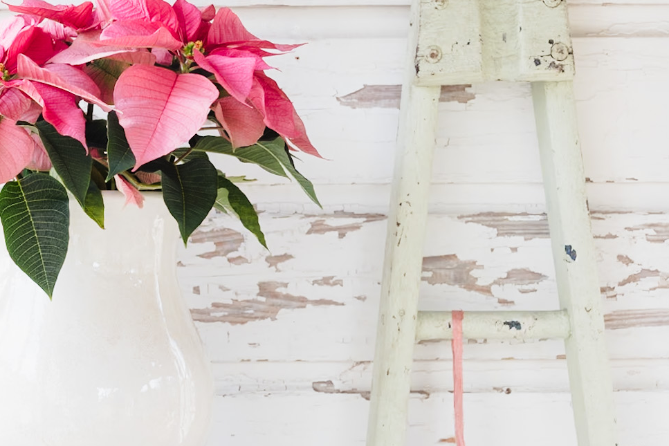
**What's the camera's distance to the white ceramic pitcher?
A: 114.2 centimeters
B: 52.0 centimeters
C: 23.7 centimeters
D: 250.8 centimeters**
A

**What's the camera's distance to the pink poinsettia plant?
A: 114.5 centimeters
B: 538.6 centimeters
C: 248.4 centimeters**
A

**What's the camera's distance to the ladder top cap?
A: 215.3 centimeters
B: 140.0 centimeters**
B

